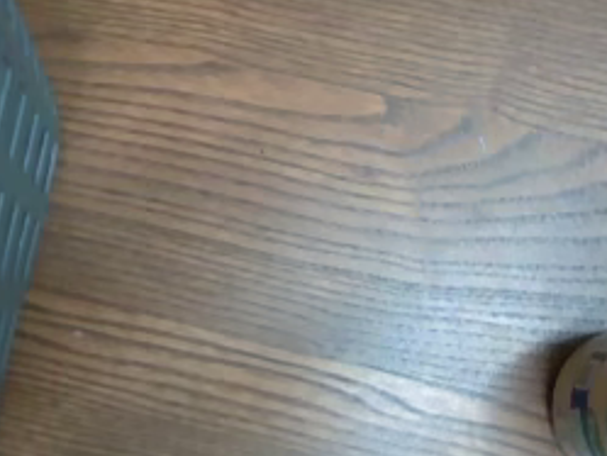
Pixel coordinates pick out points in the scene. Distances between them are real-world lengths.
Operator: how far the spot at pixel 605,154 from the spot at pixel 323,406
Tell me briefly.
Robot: The distance is about 171 millimeters.
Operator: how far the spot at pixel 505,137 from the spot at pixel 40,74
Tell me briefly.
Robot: The distance is about 209 millimeters.
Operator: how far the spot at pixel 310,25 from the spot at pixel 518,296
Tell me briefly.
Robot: The distance is about 155 millimeters.
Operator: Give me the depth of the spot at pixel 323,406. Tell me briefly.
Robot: Estimated at 350 millimeters.
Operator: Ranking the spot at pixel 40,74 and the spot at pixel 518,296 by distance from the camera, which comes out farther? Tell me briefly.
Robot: The spot at pixel 518,296 is more distant.
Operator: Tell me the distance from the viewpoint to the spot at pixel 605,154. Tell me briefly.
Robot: It's 372 millimeters away.
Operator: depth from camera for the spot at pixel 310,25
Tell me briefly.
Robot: 373 millimeters.
